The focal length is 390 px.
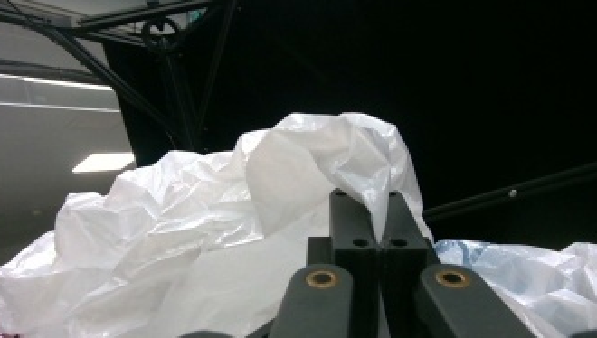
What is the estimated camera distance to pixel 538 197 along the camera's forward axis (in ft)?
3.20

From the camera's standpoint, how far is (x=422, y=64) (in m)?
1.15

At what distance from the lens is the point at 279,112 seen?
1487mm

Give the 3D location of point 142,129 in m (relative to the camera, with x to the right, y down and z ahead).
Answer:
(-0.634, -0.160, 1.667)

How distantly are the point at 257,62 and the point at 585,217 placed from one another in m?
1.19

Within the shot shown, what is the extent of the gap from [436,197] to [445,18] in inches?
20.18

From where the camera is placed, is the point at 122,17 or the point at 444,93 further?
the point at 122,17

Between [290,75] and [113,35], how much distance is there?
74.3 centimetres

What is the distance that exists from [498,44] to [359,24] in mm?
438

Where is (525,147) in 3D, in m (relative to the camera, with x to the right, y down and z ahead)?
(0.602, -0.058, 0.994)

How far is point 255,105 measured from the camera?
5.107 ft

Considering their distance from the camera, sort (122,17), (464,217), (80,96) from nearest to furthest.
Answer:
(464,217)
(122,17)
(80,96)

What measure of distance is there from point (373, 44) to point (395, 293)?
4.111ft

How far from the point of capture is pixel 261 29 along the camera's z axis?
1.52 meters

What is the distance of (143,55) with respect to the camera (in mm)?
1785

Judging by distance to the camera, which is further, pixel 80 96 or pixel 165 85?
pixel 80 96

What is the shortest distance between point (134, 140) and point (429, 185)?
116.8 centimetres

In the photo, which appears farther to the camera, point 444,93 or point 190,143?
point 190,143

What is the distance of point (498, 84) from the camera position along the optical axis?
1.02 m

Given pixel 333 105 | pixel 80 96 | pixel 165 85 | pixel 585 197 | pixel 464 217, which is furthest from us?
pixel 80 96

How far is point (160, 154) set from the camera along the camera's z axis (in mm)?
1678

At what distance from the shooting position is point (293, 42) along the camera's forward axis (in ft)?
4.70

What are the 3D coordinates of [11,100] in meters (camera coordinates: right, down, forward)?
(-1.413, -0.337, 2.073)
